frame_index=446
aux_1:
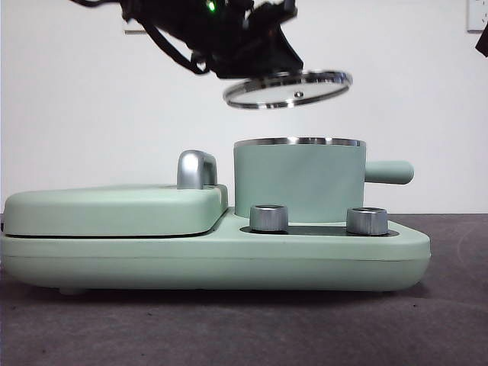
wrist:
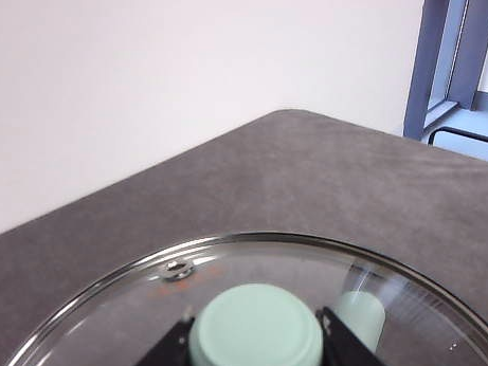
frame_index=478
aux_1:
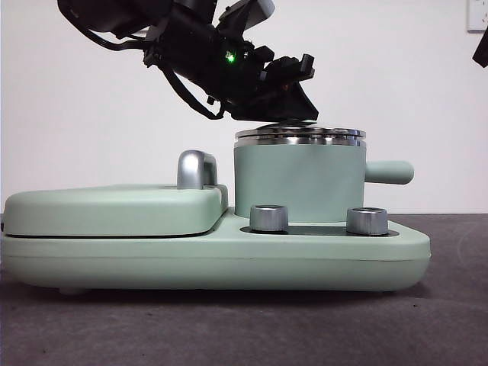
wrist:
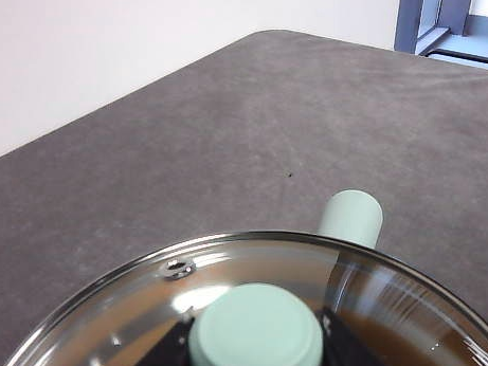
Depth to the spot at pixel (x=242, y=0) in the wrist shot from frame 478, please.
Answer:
The range from the camera to the spot at pixel (x=242, y=0) in the wrist shot from frame 478 is 78.7 centimetres.
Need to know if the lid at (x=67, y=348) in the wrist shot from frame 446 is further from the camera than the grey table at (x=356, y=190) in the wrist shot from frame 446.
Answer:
Nope.
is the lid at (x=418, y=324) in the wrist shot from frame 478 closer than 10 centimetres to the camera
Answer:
Nope.
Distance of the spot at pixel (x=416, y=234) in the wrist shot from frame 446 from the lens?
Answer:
The estimated depth of the spot at pixel (x=416, y=234) in the wrist shot from frame 446 from the camera is 56.2 centimetres.
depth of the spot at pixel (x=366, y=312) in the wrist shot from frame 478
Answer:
The spot at pixel (x=366, y=312) in the wrist shot from frame 478 has a depth from the camera of 16.9 centimetres.
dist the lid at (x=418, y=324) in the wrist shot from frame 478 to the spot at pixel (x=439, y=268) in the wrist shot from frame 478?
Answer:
The lid at (x=418, y=324) in the wrist shot from frame 478 and the spot at pixel (x=439, y=268) in the wrist shot from frame 478 are 23.3 centimetres apart.
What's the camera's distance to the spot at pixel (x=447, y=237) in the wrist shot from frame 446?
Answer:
The estimated depth of the spot at pixel (x=447, y=237) in the wrist shot from frame 446 from the camera is 55.8 centimetres.
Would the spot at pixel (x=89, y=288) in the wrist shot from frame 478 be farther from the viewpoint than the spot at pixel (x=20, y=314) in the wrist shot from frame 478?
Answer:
Nope.
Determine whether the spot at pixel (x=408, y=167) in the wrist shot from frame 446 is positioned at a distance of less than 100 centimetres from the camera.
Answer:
Yep.
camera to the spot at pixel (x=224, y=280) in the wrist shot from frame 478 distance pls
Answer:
The spot at pixel (x=224, y=280) in the wrist shot from frame 478 lies at roughly 17.9 centimetres from the camera.
